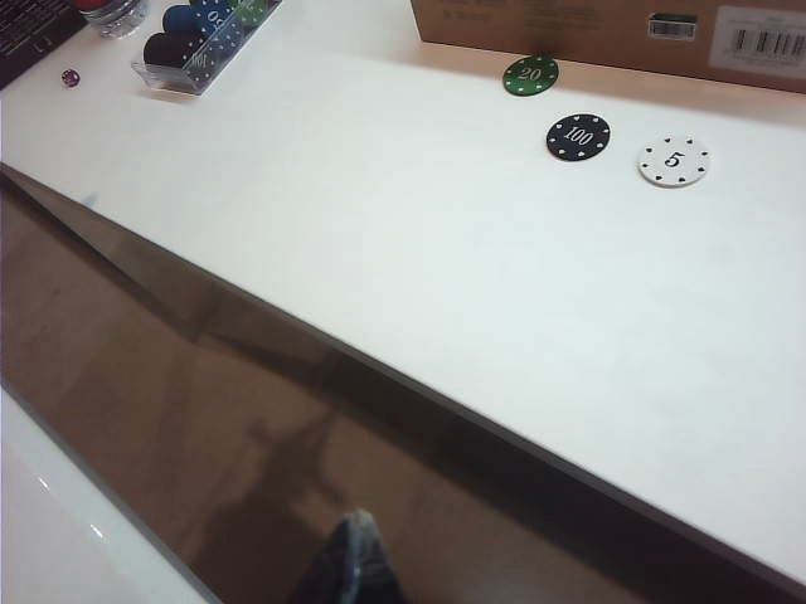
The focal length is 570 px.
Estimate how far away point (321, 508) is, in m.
0.980
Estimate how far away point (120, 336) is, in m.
1.335
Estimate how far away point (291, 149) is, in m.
0.439
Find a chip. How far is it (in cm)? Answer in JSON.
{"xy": [529, 74], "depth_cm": 40.6}
